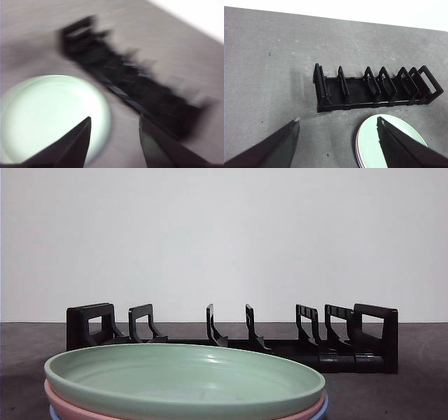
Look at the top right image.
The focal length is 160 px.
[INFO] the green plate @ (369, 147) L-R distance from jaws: right by 7.9 cm
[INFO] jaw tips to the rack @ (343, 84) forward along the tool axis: 32.0 cm
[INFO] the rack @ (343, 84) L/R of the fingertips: right
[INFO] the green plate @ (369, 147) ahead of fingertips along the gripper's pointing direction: 22.6 cm
